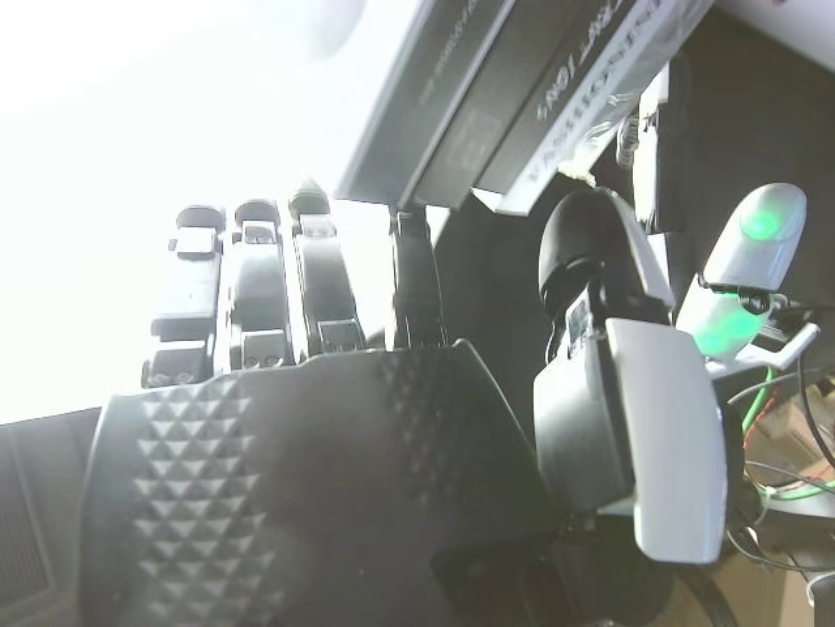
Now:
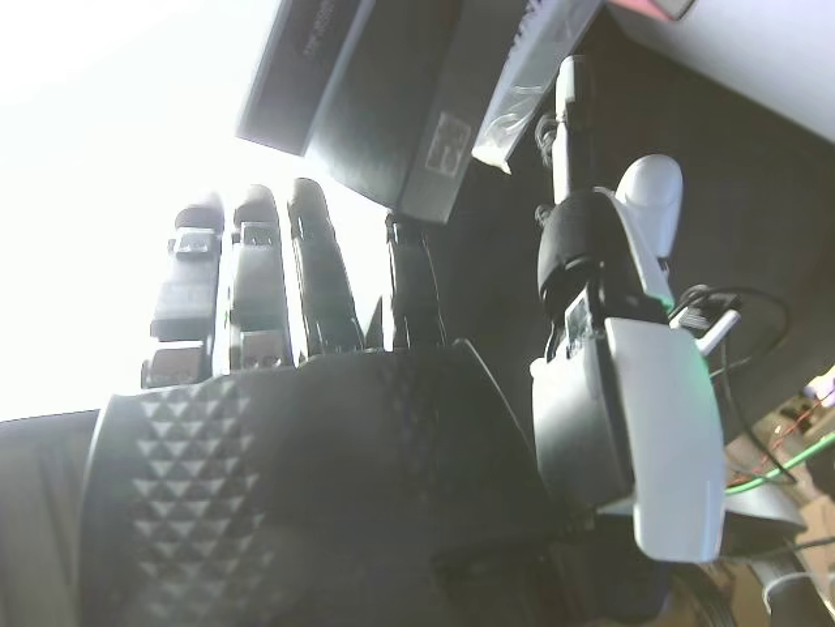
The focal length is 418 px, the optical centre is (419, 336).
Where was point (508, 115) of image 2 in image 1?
[602, 124]
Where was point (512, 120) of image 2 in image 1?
[604, 130]
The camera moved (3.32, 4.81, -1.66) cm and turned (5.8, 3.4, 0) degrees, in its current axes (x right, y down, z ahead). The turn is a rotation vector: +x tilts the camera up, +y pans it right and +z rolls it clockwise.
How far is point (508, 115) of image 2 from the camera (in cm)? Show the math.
In image 1: (602, 124)
Lens distortion: small
Without the rotation = (602, 124) rotated by (-5.8, -3.4, 0) degrees = (566, 179)
Parallax in y = 179 - 115 = 64 px
Pixels from centre = 179 - 336 = -157 px
Depth = (focal length * move down - pixels from centre * move ahead) / parallax = (418 * 4.81 - (-157) * (-1.66)) / 64 = (2010.58 - 260.62) / 64 = 1749.96 / 64 = 27.3 cm
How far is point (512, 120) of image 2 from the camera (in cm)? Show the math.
In image 1: (604, 130)
Lens distortion: small
Without the rotation = (604, 130) rotated by (-5.8, -3.4, 0) degrees = (568, 184)
Parallax in y = 184 - 120 = 64 px
Pixels from centre = 184 - 336 = -152 px
Depth = (focal length * move down - pixels from centre * move ahead) / parallax = (418 * 4.81 - (-152) * (-1.66)) / 64 = (2010.58 - 252.32) / 64 = 1758.26 / 64 = 27.5 cm
